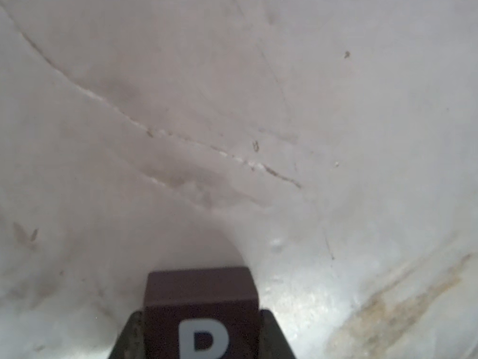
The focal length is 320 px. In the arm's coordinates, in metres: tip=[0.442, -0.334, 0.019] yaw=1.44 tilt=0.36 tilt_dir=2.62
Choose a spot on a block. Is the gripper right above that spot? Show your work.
Block: at (200, 304)
Where the gripper would land: (206, 325)
Gap right in the picture ~ -0.004 m
Gap up in the picture ~ 0.015 m
Picture right, in the arm's axes = (cos(yaw), sin(yaw)) = (cos(1.44), sin(1.44)) = (0.130, 0.991)
Picture up, in the arm's axes = (-sin(yaw), cos(yaw)) = (-0.991, 0.130)
Move = gap right * picture right + gap up * picture up = -0.004 * (0.130, 0.991) + 0.015 * (-0.991, 0.130) = (-0.015, -0.002) m
Goal = tip + move = (0.442, -0.334) + (-0.015, -0.002) = (0.427, -0.336) m
Distance to move = sqrt((-0.015)**2 + (-0.002)**2) = 0.015 m
Lined up (within 0.02 m)? 0.015 < 0.02, so yes
